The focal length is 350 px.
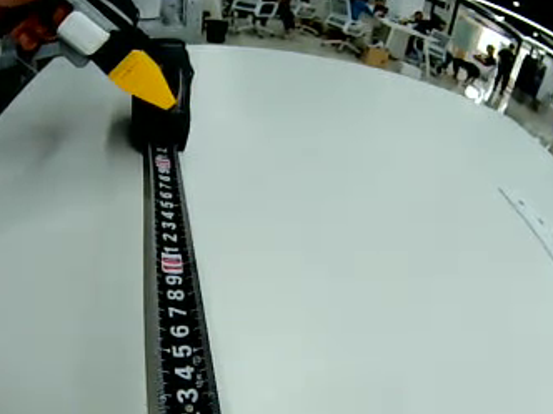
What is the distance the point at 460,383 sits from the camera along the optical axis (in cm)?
16.2

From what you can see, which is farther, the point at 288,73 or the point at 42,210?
the point at 288,73

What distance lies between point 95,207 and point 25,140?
0.447 feet

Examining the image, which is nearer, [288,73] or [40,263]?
[40,263]

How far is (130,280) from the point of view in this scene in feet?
0.54

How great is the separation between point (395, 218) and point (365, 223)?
3.2 centimetres

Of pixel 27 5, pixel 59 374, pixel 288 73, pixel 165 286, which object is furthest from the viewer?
pixel 288 73

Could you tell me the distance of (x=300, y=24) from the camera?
14.140ft

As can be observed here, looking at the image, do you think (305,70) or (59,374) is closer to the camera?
(59,374)

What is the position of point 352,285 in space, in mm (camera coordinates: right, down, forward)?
(45, 43, 197)

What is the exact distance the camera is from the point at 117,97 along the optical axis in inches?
13.53

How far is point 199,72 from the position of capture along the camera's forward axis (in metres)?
0.43

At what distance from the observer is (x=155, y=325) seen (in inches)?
5.48

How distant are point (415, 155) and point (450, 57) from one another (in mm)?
5033

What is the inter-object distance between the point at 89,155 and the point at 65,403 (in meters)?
0.20

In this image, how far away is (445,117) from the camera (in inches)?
21.36

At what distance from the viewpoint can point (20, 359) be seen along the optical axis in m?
0.12

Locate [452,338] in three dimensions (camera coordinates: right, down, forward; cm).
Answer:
(11.1, 7.2, 18.6)

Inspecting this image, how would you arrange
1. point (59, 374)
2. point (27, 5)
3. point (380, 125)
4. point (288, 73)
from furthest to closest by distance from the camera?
1. point (288, 73)
2. point (380, 125)
3. point (27, 5)
4. point (59, 374)

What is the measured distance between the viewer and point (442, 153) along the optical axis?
0.40 metres

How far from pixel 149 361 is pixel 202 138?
0.658 ft

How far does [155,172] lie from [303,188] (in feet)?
0.35

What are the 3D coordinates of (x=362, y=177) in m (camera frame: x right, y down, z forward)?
(0.073, -0.027, 0.295)
